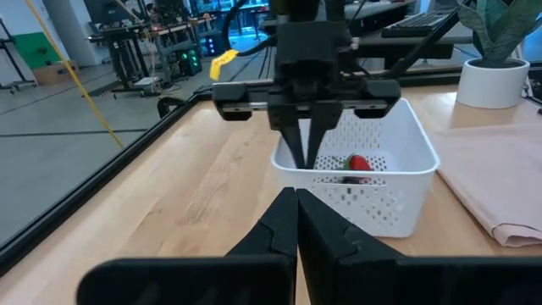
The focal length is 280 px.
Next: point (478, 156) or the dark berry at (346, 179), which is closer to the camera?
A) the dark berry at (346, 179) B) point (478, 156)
A)
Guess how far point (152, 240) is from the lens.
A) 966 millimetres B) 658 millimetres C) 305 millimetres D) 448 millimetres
C)
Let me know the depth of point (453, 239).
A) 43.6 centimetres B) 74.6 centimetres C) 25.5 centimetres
C)
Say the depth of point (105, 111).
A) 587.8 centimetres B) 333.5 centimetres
B)
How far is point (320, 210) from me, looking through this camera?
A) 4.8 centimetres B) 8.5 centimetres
B)
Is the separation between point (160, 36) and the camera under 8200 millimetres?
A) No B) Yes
B)
